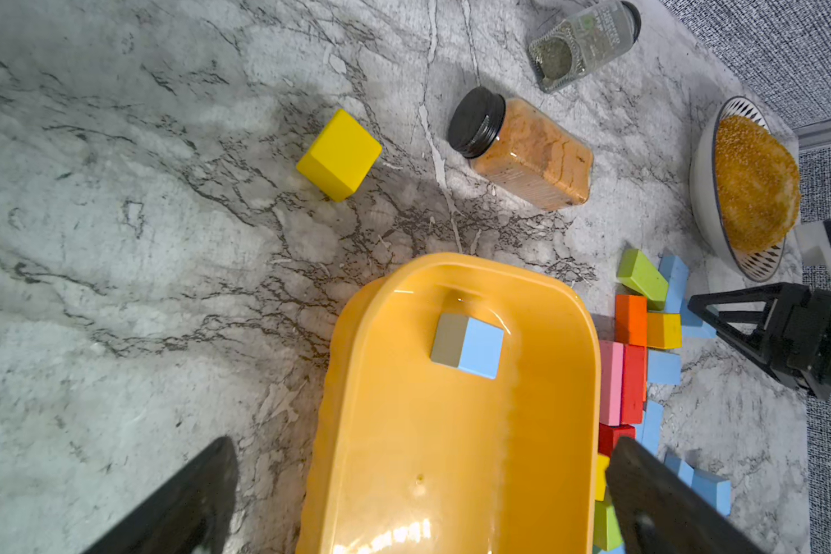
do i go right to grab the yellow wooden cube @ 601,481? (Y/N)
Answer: Y
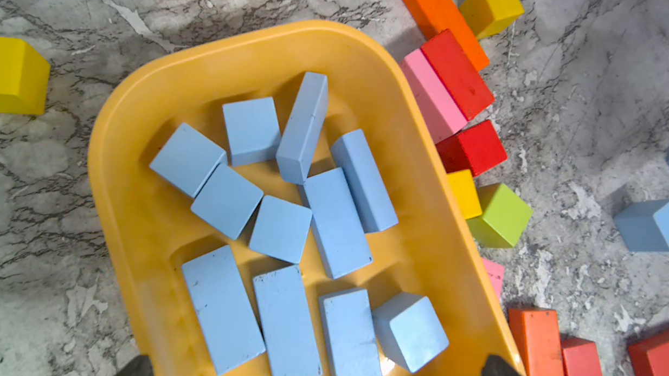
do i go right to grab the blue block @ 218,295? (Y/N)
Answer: N
